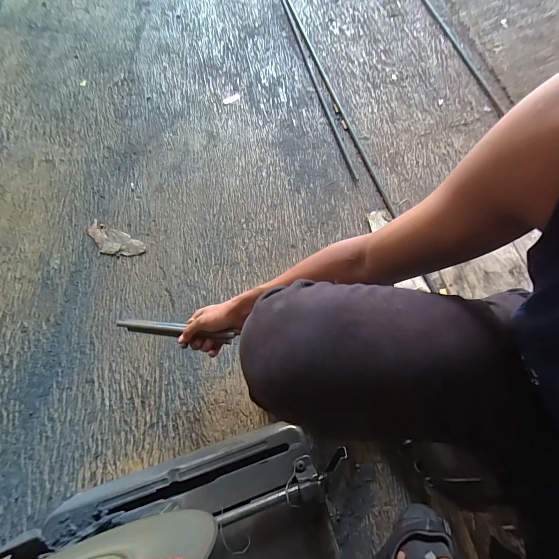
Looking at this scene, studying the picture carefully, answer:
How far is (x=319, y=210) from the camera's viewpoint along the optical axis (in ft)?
2.602

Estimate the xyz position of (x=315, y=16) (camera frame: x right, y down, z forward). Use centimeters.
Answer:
(14.2, -102.2, 114.4)

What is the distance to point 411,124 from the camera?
93.9 cm

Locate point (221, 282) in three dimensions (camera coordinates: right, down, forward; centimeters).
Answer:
(-13.9, 0.6, 71.0)

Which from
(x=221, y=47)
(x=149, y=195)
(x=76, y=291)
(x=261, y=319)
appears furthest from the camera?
(x=221, y=47)

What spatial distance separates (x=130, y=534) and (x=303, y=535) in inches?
10.75

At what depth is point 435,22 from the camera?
1.117 meters

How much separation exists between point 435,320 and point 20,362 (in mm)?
793

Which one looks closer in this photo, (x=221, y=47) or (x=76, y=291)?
(x=76, y=291)

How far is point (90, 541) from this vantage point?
37.7 cm

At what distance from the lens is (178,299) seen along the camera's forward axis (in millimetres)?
687

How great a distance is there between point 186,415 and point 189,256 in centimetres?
35.7

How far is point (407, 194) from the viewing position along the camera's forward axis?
835mm

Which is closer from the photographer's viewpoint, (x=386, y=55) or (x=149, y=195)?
(x=149, y=195)

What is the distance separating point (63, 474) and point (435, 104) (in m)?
1.387

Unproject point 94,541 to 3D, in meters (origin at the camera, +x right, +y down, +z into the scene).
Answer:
(-0.235, 0.332, 0.373)

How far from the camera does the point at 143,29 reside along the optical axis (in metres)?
1.046

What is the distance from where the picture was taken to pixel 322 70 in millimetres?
1024

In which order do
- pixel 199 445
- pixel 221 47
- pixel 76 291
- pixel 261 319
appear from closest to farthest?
pixel 261 319, pixel 199 445, pixel 76 291, pixel 221 47

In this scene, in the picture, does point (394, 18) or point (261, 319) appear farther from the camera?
point (394, 18)

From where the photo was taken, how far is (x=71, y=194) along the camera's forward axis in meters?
0.777

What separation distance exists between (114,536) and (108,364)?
33.7 cm

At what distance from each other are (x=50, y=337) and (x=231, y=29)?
1.164 m
